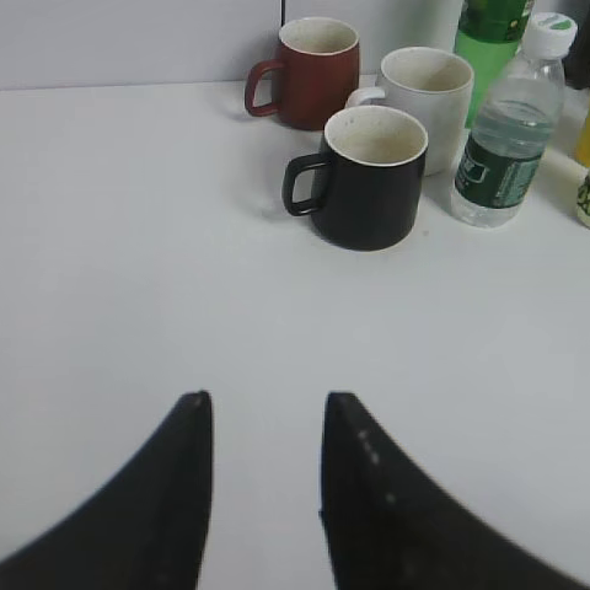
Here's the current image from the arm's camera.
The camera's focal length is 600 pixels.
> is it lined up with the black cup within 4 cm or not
No.
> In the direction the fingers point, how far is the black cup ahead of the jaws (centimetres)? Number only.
34.8
